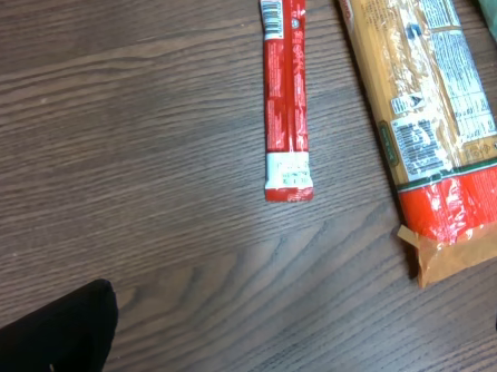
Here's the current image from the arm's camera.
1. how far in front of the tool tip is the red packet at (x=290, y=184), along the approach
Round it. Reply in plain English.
For the fingertips to be even with the red packet at (x=290, y=184), the arm must advance 0.15 m.
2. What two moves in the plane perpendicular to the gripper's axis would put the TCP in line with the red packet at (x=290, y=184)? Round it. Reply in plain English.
To line the gripper up with the red packet at (x=290, y=184) in its own frame, it should move 0.01 m left and 0.05 m down.
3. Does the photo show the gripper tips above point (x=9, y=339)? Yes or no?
Yes.
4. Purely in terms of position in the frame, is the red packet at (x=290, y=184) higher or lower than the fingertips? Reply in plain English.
The red packet at (x=290, y=184) is higher in the frame.
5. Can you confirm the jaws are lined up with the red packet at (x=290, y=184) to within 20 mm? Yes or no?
No
